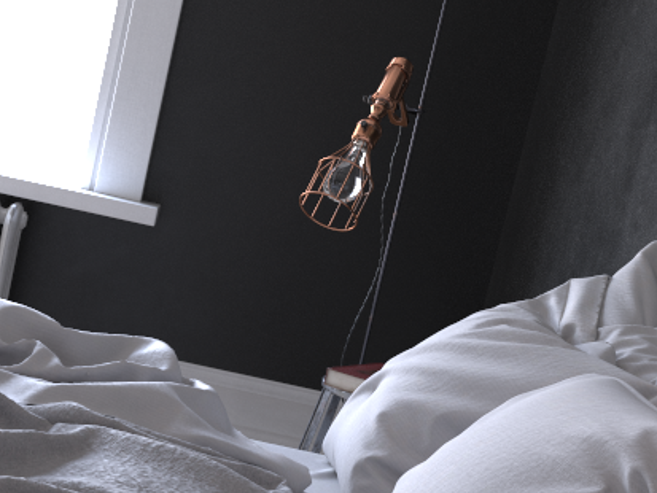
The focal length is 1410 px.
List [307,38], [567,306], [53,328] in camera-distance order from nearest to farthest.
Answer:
[53,328] → [567,306] → [307,38]

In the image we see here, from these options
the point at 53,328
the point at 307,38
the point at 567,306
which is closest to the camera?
the point at 53,328

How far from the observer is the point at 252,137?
215 inches

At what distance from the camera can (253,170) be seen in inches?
215

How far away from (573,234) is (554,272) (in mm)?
177

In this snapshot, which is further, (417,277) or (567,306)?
(417,277)

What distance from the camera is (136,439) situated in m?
2.15

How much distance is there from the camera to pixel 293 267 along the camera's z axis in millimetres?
5518

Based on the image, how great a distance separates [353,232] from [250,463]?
3151mm

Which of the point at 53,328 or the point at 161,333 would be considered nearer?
the point at 53,328

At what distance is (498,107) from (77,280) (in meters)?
1.76

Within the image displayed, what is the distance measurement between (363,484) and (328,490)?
0.32m

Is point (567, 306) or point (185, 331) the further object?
point (185, 331)

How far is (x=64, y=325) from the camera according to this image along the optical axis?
5460 millimetres

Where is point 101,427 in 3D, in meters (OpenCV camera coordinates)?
(-0.36, 0.29, 2.21)

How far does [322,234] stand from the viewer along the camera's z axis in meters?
5.52

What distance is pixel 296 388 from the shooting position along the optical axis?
18.2ft

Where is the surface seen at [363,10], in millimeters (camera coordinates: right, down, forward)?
(128, -895, 5461)

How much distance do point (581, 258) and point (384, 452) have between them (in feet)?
6.66

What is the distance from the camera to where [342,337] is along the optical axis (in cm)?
555

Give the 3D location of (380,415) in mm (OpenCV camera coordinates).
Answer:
(95, 309, 2574)

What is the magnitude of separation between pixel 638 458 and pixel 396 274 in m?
3.82

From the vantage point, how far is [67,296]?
5.45 m
